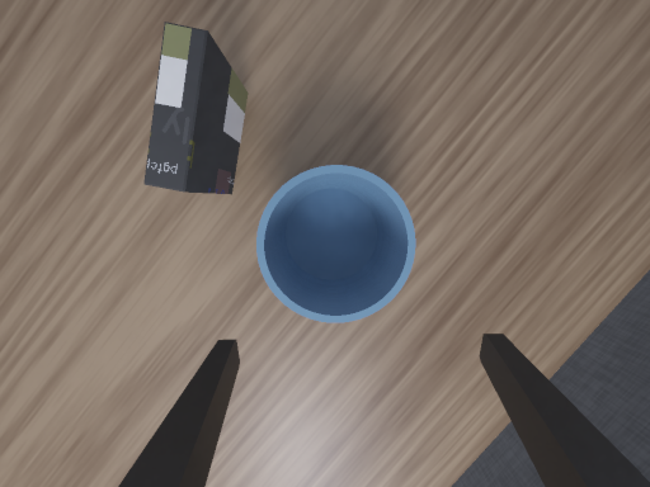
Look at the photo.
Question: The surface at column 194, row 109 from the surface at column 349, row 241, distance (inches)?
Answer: 5

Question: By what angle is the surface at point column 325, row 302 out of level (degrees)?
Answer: 86

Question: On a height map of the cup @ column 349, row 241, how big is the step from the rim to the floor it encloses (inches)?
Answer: 2

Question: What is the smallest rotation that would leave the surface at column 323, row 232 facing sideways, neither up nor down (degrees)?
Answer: 90

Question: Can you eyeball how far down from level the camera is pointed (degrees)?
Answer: 83

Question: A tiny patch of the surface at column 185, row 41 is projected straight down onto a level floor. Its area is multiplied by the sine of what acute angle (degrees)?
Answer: 90

